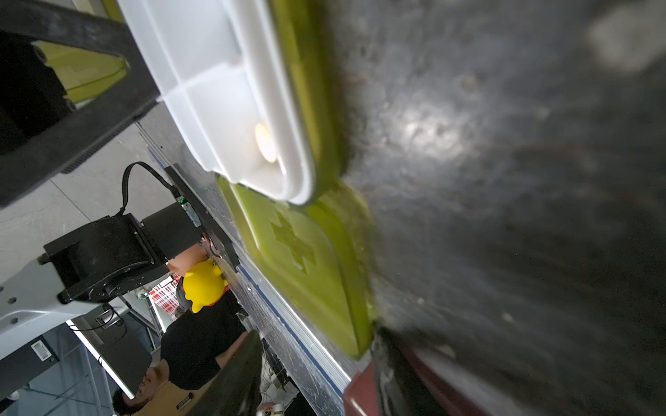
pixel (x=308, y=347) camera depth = 23.5 centimetres.
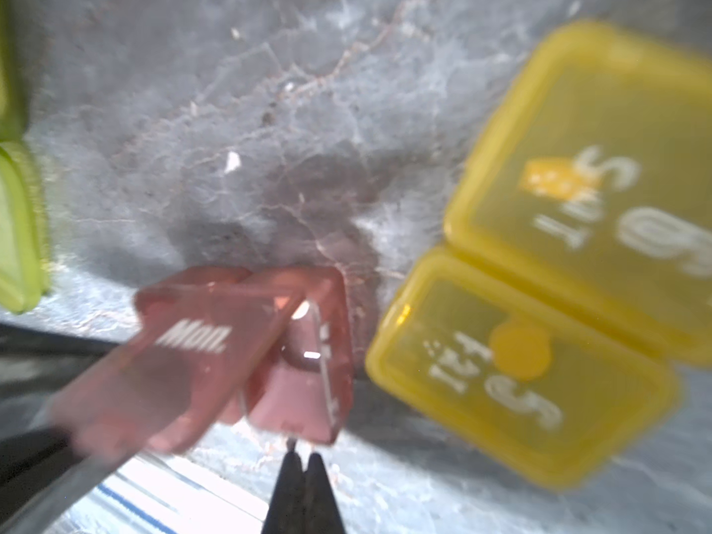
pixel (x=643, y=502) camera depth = 8.7 centimetres.
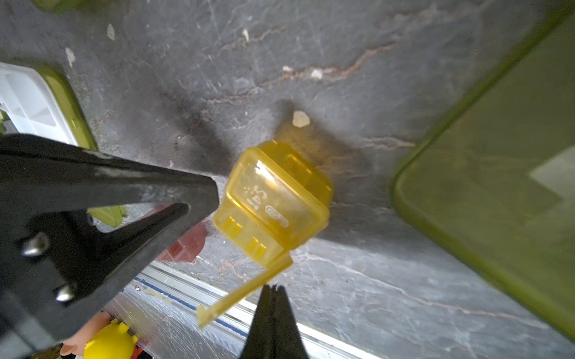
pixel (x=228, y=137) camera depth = 10.9 centimetres.
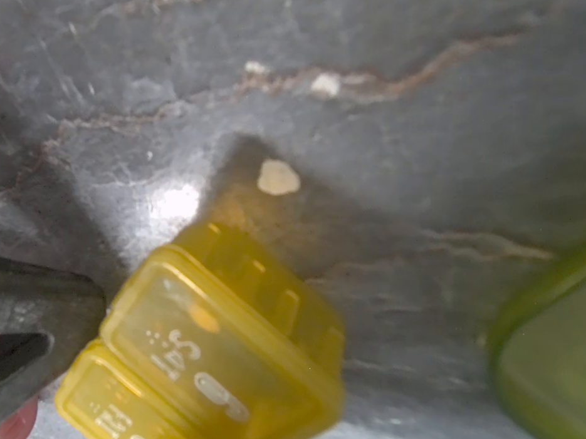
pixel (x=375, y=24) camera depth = 7.2 centimetres.
